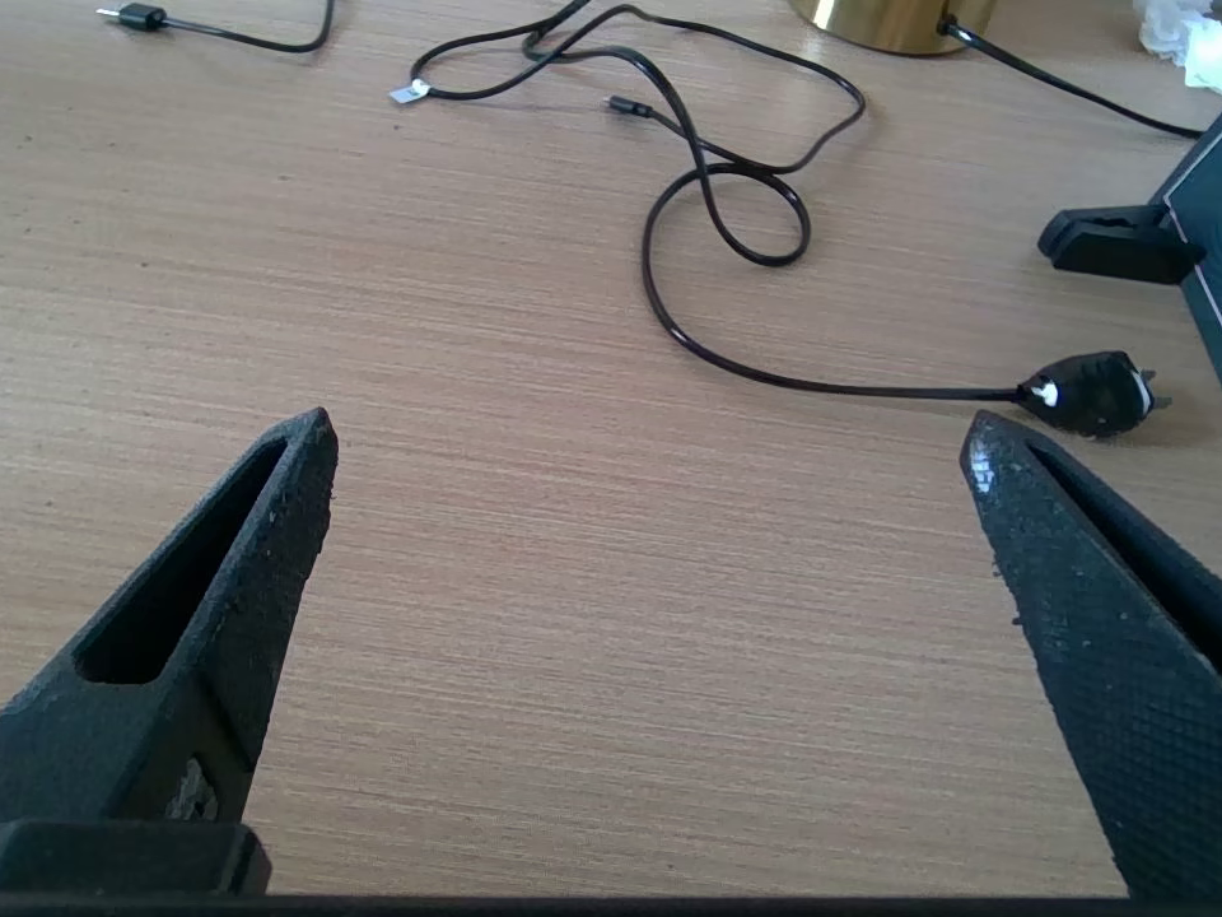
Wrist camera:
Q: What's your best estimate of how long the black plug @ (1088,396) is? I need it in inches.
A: 1.8 inches
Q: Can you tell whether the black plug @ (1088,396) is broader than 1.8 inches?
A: nope
